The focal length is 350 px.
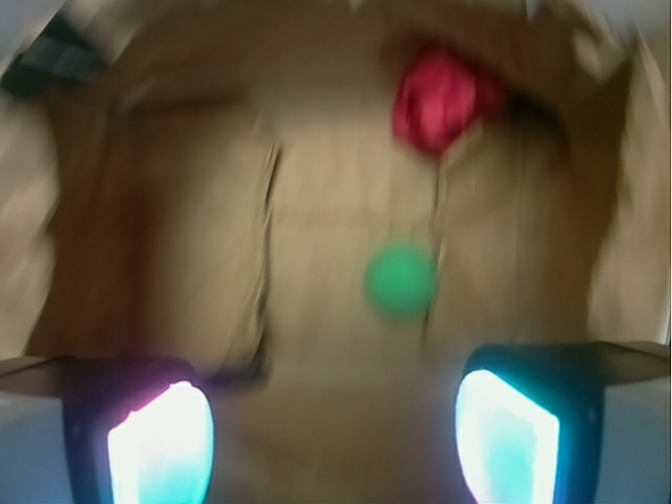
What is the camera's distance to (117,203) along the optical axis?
0.21m

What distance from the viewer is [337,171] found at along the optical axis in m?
0.21

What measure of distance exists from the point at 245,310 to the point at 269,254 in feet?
0.12

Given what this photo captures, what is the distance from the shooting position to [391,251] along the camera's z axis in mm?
186

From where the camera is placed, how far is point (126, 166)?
0.675 feet

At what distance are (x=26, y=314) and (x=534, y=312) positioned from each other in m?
0.24

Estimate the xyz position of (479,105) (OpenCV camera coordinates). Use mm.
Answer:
(76, -72, 160)

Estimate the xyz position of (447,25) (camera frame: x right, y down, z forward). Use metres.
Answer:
(0.056, -0.102, 0.145)

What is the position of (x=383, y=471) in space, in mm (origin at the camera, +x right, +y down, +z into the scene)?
(42, 139, 218)

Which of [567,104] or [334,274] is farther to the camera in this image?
[334,274]

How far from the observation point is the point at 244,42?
172 millimetres

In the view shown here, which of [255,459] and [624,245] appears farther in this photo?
[255,459]

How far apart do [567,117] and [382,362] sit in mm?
163

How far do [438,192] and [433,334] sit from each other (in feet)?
0.28

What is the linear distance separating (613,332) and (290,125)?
7.22 inches

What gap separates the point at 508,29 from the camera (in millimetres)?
130

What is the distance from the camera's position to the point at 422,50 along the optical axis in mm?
165

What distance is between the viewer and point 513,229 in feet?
0.67

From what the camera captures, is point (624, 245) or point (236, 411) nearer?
point (624, 245)

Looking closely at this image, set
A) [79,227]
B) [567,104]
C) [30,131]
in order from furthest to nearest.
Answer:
[79,227]
[567,104]
[30,131]

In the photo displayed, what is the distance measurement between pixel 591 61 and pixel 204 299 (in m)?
0.22

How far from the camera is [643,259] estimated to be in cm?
10.3

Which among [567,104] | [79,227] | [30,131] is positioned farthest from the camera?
[79,227]
